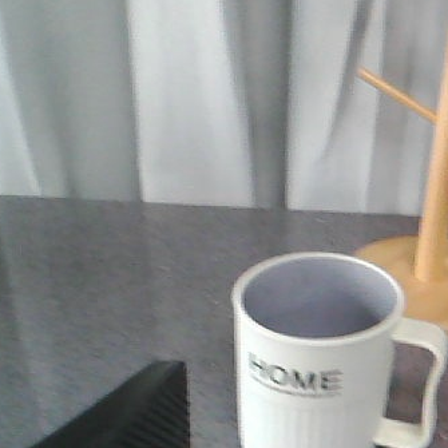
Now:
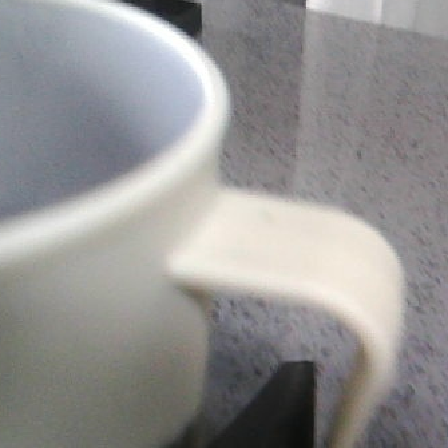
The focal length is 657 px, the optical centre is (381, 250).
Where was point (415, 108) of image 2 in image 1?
[31, 262]
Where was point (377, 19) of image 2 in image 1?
[37, 192]
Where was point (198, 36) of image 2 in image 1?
out of view
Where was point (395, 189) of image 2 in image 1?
out of view
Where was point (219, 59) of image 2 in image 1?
out of view
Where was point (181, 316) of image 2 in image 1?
moved
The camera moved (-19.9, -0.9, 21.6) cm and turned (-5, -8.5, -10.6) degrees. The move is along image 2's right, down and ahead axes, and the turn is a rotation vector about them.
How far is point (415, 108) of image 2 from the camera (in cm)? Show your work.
Same point in image 1: (31, 262)
Lens distortion: small
Corrected for the turn = (31, 262) rotated by (5, 8.5, 10.6) degrees = (154, 154)
Shift in x = 154 - 415 = -261 px
Pixels from centre = 154 - 381 = -227 px
Depth = (focal length * move right - pixels from centre * move ahead) / shift = (657 * (-19.9) - (-227) * 21.6) / (-261) = (-13074.3 - (-4903.2)) / (-261) = -8171.1 / (-261) = 31.3 cm
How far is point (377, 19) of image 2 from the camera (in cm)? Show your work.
Same point in image 1: (37, 192)
Lens distortion: small
Corrected for the turn = (37, 192) rotated by (5, 8.5, 10.6) degrees = (169, 88)
Shift in x = 169 - 377 = -208 px
Pixels from centre = 169 - 381 = -212 px
Depth = (focal length * move right - pixels from centre * move ahead) / shift = (657 * (-19.9) - (-212) * 21.6) / (-208) = (-13074.3 - (-4579.2)) / (-208) = -8495.1 / (-208) = 40.8 cm
